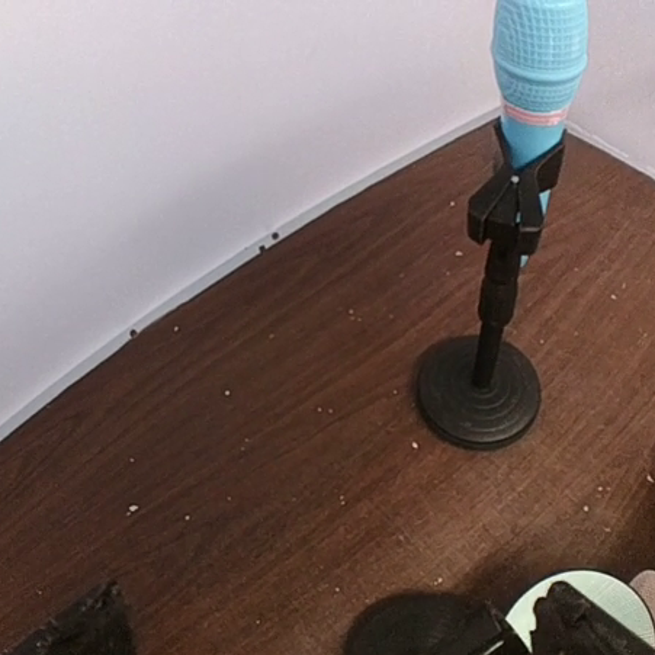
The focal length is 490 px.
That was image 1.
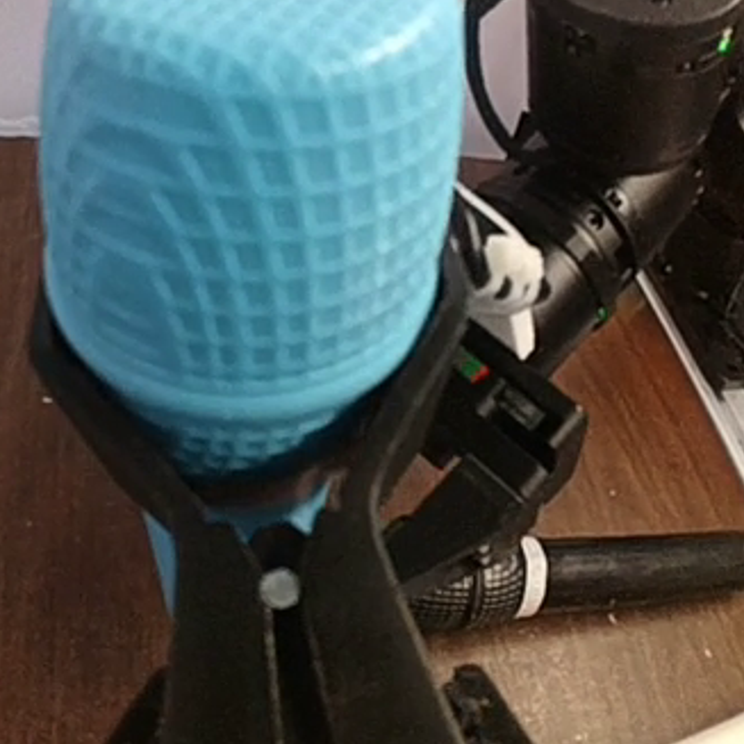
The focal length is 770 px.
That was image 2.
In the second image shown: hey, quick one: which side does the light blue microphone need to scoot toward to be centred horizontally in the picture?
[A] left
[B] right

B

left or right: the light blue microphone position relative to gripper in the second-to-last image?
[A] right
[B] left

A

